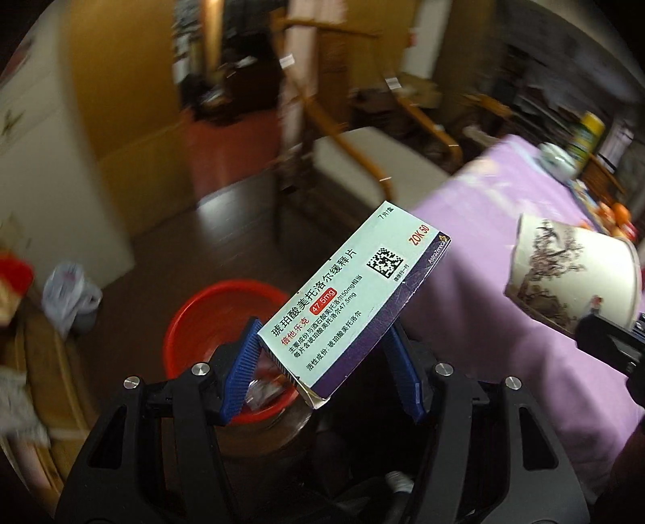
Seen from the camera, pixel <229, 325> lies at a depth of 0.398 meters.
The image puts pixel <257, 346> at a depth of 0.103 meters.
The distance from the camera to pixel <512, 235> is 0.233 meters.
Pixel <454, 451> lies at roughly 0.040 meters from the camera.
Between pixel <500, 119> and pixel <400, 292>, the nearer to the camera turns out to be pixel <400, 292>.
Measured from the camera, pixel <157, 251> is 1.049 meters away.
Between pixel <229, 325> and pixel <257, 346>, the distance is 0.333 meters.
